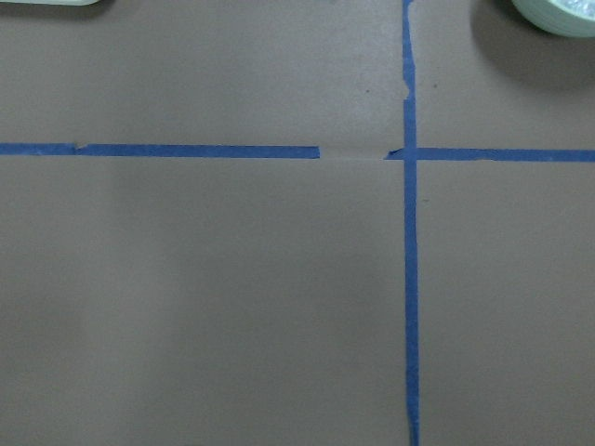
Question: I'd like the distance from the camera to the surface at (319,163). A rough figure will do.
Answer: 34 cm

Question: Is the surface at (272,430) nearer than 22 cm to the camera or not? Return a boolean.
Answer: False

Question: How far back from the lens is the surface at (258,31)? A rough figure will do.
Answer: 35 cm

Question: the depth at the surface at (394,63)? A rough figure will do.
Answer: 35 cm

